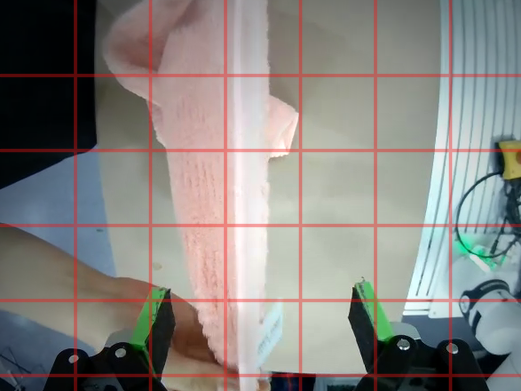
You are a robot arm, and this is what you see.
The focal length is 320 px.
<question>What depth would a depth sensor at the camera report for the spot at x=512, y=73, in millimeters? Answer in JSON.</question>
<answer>{"estimate_mm": 526}</answer>
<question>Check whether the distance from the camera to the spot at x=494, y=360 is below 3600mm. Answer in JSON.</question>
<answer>{"estimate": true}</answer>
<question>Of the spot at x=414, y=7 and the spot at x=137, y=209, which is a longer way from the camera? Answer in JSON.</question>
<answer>{"estimate": "spot at x=137, y=209"}</answer>
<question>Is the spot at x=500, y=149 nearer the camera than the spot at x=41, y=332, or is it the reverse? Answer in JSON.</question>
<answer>{"estimate": "spot at x=500, y=149"}</answer>
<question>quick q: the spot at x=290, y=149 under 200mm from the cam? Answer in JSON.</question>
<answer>{"estimate": false}</answer>
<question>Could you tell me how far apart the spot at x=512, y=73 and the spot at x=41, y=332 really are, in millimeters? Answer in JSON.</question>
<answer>{"estimate_mm": 3086}</answer>
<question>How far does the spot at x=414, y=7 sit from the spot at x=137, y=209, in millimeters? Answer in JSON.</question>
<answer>{"estimate_mm": 600}</answer>
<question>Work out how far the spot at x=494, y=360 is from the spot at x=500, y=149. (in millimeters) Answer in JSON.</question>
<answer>{"estimate_mm": 1952}</answer>
